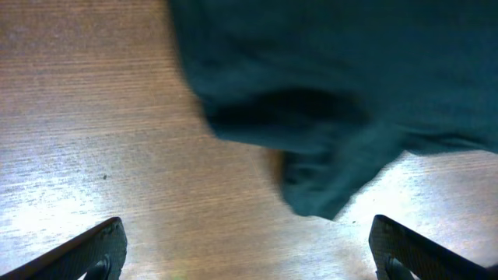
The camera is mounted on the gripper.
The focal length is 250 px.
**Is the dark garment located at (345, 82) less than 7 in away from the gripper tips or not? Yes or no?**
Yes

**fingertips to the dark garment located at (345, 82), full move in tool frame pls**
Right by 2.6 in; up by 1.2 in; forward by 4.1 in

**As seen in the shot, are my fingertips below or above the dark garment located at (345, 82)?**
Below

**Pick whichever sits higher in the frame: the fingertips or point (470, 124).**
Point (470, 124)

